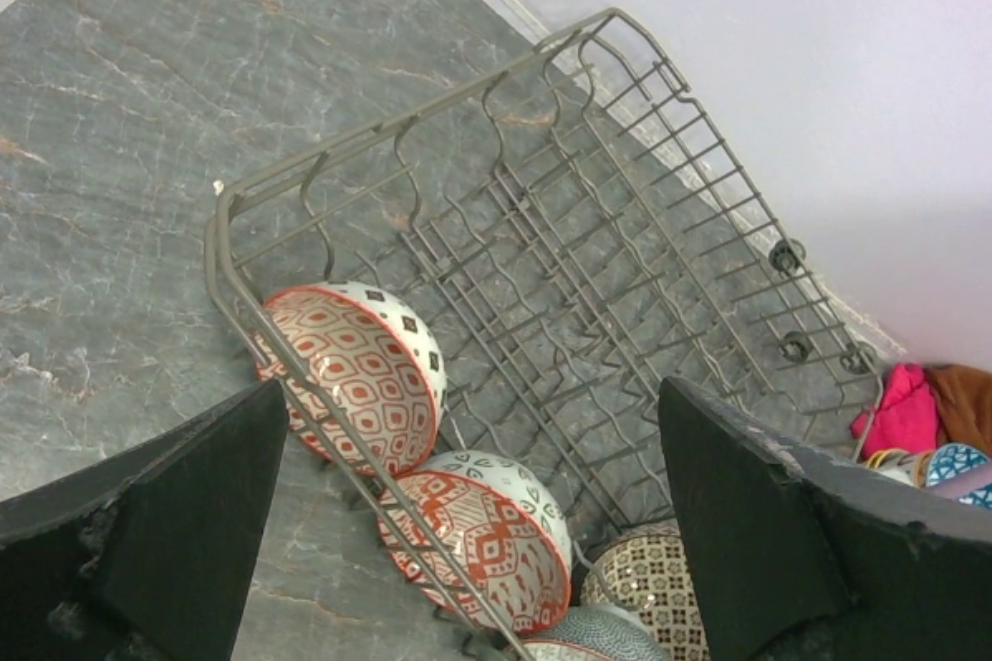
The off-center distance of the red-patterned bowl seen at (360, 360) from the gripper centerline is 2.3 in to the left.
The forward distance from the fingertips along the tool axis to the red-patterned bowl seen at (360, 360) is 4.6 in.
